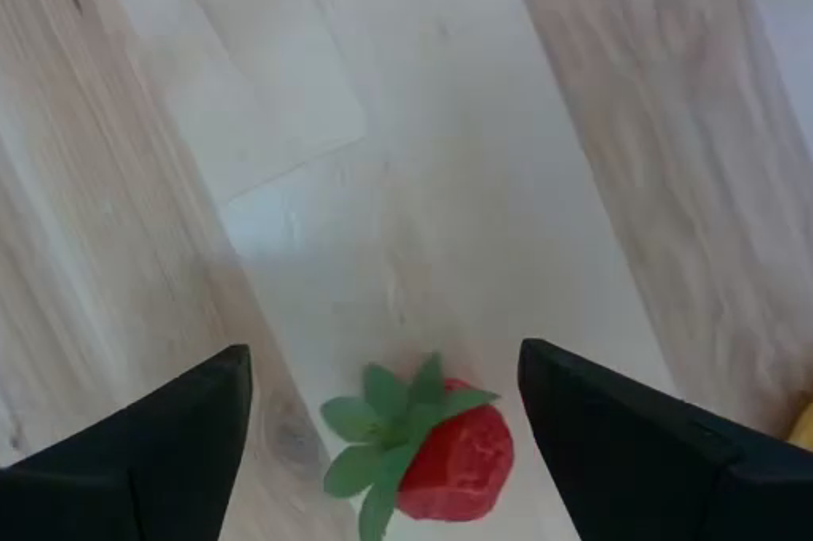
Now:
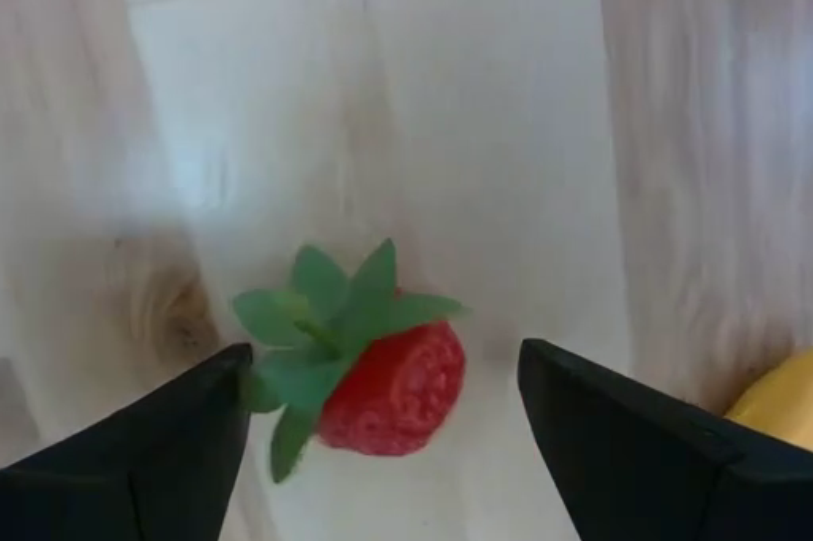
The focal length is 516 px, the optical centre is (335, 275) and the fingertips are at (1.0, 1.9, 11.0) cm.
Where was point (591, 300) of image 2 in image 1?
[626, 357]
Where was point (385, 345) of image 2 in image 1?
[443, 428]
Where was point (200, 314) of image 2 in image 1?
[301, 421]
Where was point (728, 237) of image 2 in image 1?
[741, 281]
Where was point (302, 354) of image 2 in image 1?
[375, 447]
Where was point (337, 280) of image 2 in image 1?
[397, 390]
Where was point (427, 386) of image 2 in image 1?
[486, 460]
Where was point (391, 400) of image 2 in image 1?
[453, 472]
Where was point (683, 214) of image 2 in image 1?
[692, 270]
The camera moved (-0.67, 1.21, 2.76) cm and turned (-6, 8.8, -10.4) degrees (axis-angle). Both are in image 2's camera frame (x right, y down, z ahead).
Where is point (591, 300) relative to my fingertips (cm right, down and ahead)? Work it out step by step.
Match in image 1: (626, 357)
Lens distortion: small
Corrected for the turn = (626, 357) rotated by (6, -8.8, 10.4) degrees = (513, 339)
Disparity in x = 513 - 591 = -78 px
Pixels from centre = 513 - 335 = 178 px
Depth = (focal length * move right - pixels from centre * move ahead) / disparity = (516 * (-0.67) - 178 * 2.76) / (-78) = (-345.72 - 491.28) / (-78) = -837 / (-78) = 10.7 cm
Right of the camera = (x - centre x) * depth / focal length = (591 - 335) * 10.7 / 516 = 5.3 cm
Down from the camera = (y - centre y) * depth / focal length = (300 - 275) * 10.7 / 516 = 0.5 cm
From the fingertips = (right, down, depth) - fingertips = (5.3, 0.5, 10.7) - (1.0, 1.9, 11.0) = (4.3, -1.4, -0.3) cm
Would the fingertips close on that exact spot? maybe
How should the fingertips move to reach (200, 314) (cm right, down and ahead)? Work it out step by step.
Match in image 1: (301, 421)
Lens distortion: small
Corrected for the turn = (301, 421) rotated by (6, -8.8, 10.4) degrees = (201, 352)
Disparity in y = 352 - 314 = 38 px
Pixels from centre = 352 - 275 = 77 px
Depth = (focal length * move down - pixels from centre * move ahead) / disparity = (516 * 1.21 - 77 * 2.76) / 38 = (624.36 - 212.52) / 38 = 411.84 / 38 = 10.8 cm
Right of the camera = (x - centre x) * depth / focal length = (200 - 335) * 10.8 / 516 = -2.8 cm
Down from the camera = (y - centre y) * depth / focal length = (314 - 275) * 10.8 / 516 = 0.8 cm
From the fingertips = (right, down, depth) - fingertips = (-2.8, 0.8, 10.8) - (1.0, 1.9, 11.0) = (-3.8, -1.1, -0.2) cm
Would the fingertips close on that exact spot? maybe
